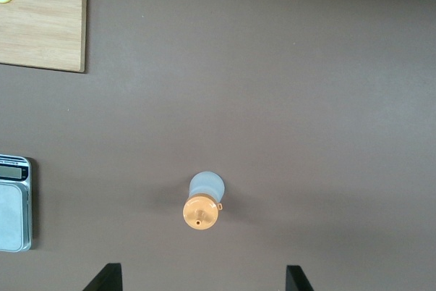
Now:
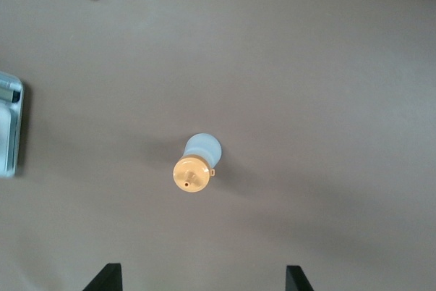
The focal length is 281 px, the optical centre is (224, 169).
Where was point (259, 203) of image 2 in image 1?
[270, 227]
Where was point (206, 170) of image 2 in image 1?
[213, 205]
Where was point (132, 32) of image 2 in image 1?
[122, 94]
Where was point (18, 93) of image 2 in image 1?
[26, 170]
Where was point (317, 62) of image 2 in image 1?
[294, 86]
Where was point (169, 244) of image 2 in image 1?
[191, 286]
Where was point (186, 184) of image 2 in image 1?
[197, 223]
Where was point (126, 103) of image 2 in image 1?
[126, 159]
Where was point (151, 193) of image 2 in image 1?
[165, 239]
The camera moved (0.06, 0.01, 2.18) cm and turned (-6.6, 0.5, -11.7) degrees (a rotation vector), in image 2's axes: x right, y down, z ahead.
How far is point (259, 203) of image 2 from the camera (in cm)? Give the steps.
In image 1: (270, 227)
Lens distortion: small
Without the rotation = (270, 227) rotated by (6.6, -0.5, 11.7) degrees = (257, 202)
Shift in x = 257 - 259 = -2 px, too small to triangulate
Depth ~ 58.0 cm
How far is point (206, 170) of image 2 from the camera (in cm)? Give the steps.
In image 1: (213, 205)
Lens distortion: small
Without the rotation = (213, 205) rotated by (6.6, -0.5, 11.7) degrees = (207, 169)
Shift in x = 207 - 206 = 1 px, too small to triangulate
Depth ~ 39.7 cm
